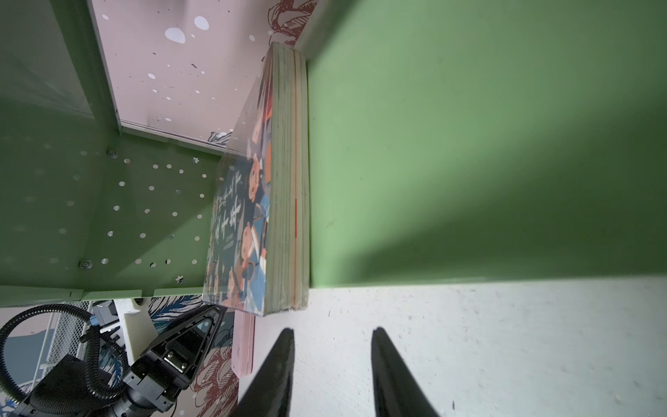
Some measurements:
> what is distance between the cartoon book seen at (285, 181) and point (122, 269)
26.9 cm
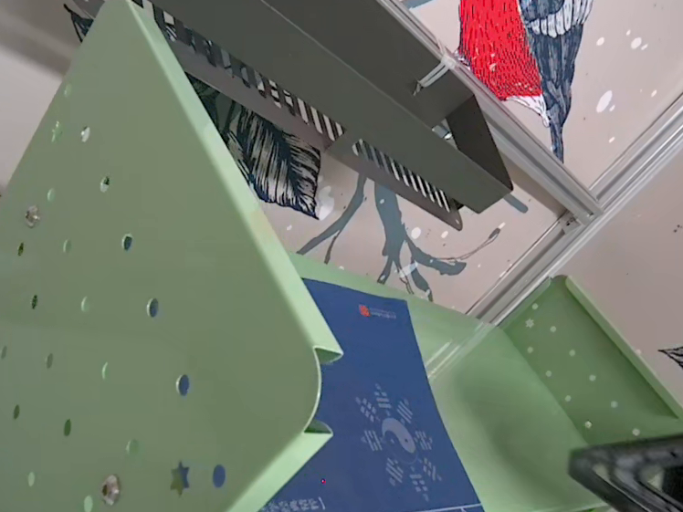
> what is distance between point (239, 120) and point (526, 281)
57.0 cm
